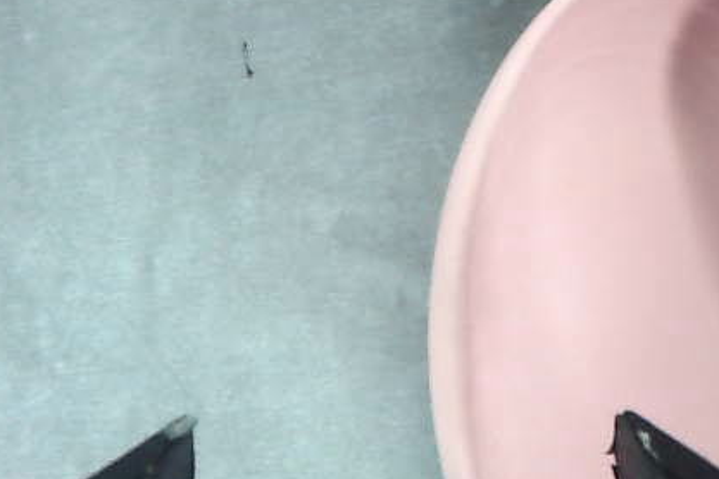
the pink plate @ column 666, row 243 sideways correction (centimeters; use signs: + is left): -7.8
